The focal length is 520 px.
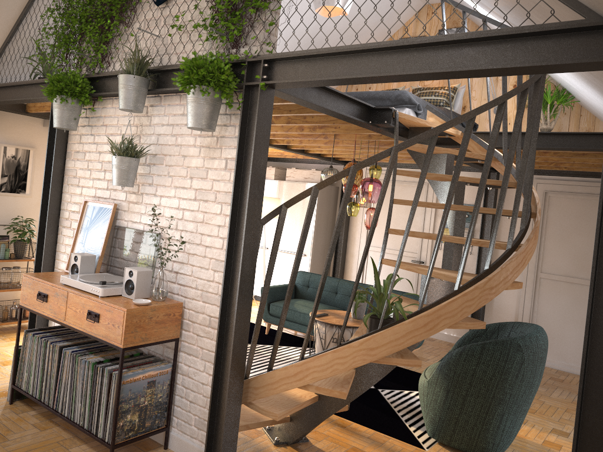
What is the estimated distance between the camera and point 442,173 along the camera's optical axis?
423cm

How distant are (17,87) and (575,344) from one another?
6.71 metres

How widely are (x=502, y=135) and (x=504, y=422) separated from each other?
7.86 feet

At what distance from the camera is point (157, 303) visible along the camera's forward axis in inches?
130

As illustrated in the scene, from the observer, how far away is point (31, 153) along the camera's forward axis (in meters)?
6.13

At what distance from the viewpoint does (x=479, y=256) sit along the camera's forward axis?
691 cm

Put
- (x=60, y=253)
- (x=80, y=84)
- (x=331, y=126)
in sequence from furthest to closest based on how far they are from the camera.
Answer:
(x=331, y=126) → (x=60, y=253) → (x=80, y=84)

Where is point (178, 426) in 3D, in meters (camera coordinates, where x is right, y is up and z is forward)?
(-0.80, -1.45, 3.39)

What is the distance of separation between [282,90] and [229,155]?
20.5 inches

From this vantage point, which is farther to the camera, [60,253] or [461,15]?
[461,15]

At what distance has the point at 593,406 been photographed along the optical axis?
1983 millimetres

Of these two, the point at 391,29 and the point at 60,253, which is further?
the point at 391,29

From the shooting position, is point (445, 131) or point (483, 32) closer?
point (483, 32)

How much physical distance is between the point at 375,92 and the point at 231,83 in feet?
9.56

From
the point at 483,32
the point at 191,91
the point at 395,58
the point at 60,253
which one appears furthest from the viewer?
the point at 60,253

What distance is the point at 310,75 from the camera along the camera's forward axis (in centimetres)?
288

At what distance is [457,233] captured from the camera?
12.4 ft

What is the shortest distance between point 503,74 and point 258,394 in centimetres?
225

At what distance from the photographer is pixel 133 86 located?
3523 millimetres

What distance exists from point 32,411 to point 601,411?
11.8 feet

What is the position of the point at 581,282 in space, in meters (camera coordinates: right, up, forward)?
(3.35, -0.94, 6.24)

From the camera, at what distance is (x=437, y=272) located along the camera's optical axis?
3367 millimetres

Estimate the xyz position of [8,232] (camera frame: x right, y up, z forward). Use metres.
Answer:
(-3.31, -0.33, 5.89)
